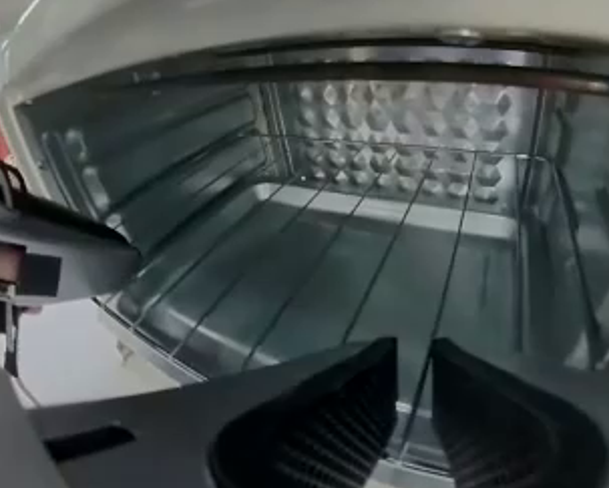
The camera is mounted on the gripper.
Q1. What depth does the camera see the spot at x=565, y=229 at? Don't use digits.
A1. Five inches.

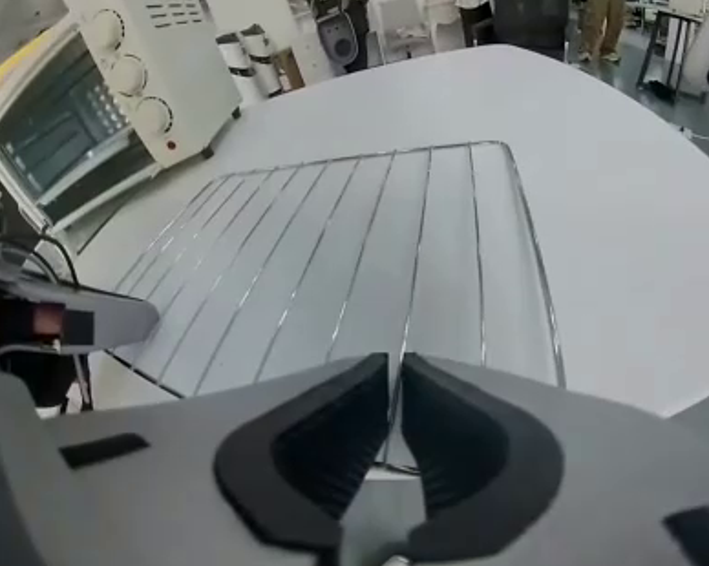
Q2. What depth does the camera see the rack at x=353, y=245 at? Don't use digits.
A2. Seven inches.

